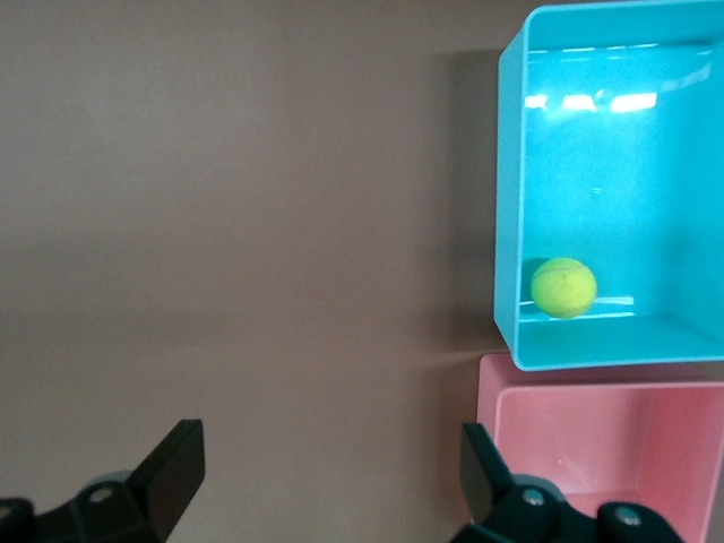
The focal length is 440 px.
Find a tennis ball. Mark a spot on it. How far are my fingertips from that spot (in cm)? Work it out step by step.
Where the fingertips would meet: at (336, 432), depth ≈ 16.4 cm
Tennis ball: at (565, 289), depth ≈ 43.6 cm
Forward = object depth - fingertip depth = 43.6 - 16.4 = 27.2 cm
Right of the fingertips ≈ 21.1 cm
Down from the fingertips ≈ -4.4 cm
Total distance = √(forward² + right² + down²) = √(27.2² + 21.1² + (-4.4)²) = 34.7 cm
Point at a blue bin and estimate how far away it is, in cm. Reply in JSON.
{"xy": [509, 216], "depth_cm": 40.4}
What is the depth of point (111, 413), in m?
0.515
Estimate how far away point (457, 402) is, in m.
0.519
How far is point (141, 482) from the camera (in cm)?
11.4
